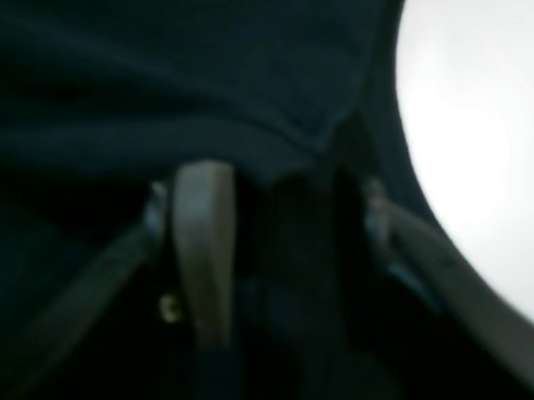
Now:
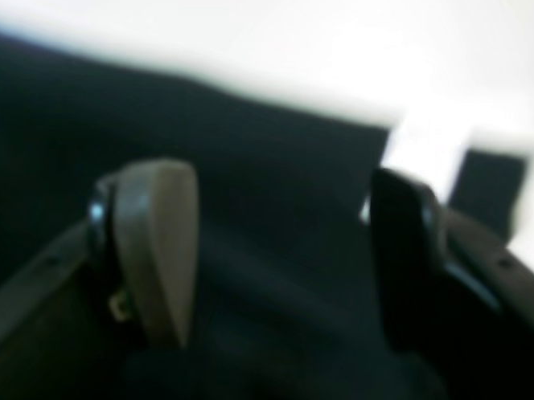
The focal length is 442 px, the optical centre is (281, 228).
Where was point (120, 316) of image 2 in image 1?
on the gripper
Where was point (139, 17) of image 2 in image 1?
out of view
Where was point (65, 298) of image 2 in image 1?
on the gripper
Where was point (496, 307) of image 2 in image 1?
on the gripper
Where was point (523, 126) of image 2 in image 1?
out of view
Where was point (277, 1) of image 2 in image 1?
out of view
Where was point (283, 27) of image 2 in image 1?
out of view
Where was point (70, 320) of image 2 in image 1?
on the gripper
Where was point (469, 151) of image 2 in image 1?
out of view
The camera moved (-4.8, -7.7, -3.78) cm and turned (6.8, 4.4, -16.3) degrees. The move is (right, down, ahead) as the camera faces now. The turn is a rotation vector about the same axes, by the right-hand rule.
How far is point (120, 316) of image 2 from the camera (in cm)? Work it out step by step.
In image 1: it moves with the camera, so can't triangulate
Estimated depth ≈ 8.7 cm
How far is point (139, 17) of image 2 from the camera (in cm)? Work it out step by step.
In image 1: out of view, so can't triangulate
Estimated depth ≈ 19.9 cm
